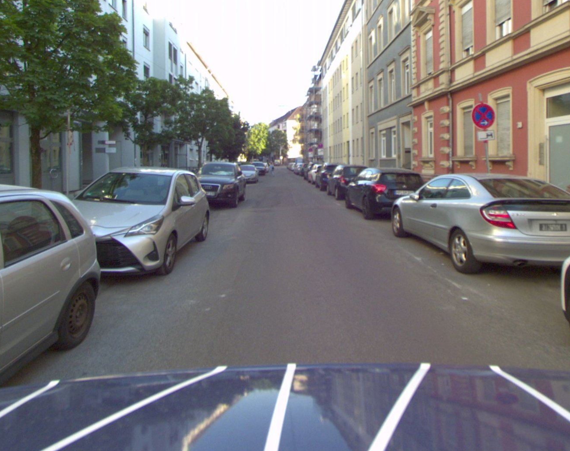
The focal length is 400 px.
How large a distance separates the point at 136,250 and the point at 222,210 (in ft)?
31.3

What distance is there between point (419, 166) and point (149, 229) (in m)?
15.5

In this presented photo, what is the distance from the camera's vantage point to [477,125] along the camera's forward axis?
839cm

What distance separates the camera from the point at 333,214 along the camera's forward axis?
1278cm

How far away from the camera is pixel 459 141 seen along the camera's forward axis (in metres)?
14.4

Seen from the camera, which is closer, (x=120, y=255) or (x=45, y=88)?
(x=120, y=255)

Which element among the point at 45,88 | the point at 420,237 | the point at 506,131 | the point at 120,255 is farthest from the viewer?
the point at 506,131

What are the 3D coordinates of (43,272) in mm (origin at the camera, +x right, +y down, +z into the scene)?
(-1846, 342, 3164)

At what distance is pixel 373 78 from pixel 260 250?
73.2 ft

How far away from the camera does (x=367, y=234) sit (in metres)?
9.28

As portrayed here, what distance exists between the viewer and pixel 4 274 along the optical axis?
2819 millimetres

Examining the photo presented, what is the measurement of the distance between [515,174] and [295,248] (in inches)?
291

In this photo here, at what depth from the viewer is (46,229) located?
3.24 meters

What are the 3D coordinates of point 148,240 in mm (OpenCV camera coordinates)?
(-1838, 184, 5492)

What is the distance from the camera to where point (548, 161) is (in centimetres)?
998

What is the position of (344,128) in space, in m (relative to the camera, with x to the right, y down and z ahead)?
(6.07, -9.82, 38.86)

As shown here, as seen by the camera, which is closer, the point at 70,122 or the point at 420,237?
the point at 420,237

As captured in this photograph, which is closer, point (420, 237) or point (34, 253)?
point (34, 253)

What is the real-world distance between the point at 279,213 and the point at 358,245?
5.45 meters

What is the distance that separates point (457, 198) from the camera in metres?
6.17

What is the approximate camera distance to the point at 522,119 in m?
10.5

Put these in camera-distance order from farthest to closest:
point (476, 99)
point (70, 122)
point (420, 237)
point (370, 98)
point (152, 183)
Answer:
point (370, 98) → point (476, 99) → point (70, 122) → point (420, 237) → point (152, 183)

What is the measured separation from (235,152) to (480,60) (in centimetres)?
3496
